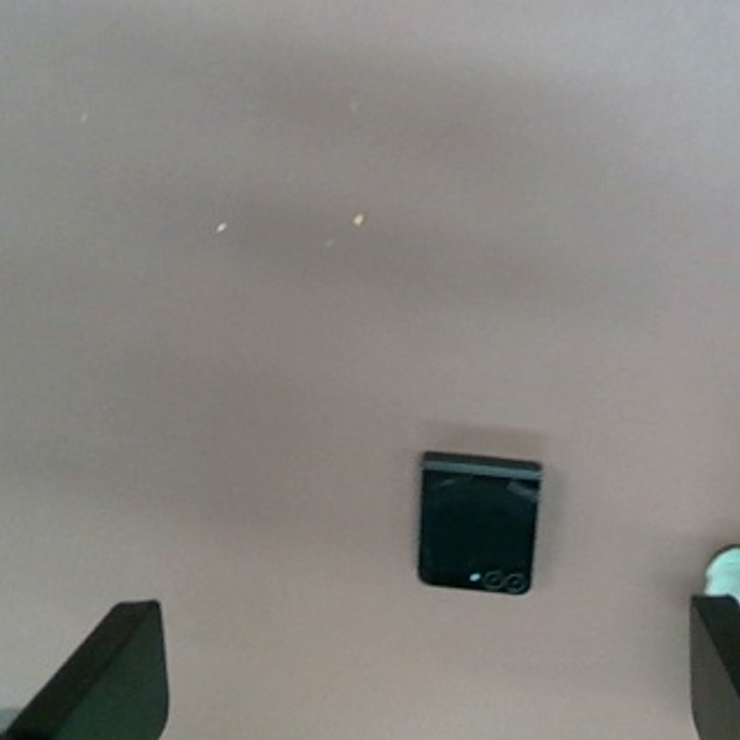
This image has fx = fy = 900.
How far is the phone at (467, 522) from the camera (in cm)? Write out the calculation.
Actual span ≈ 7.1 cm
Edges: (419, 518), (536, 529)
Span in pixels = √((536 - 419)² + (529 - 518)²) = 118 px
Depth = focal length · actual span / span in pixels = 900 · 7.1 / 118 = 54.2 cm
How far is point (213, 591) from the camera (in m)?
0.573
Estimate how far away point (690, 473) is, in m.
0.524
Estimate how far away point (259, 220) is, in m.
0.508
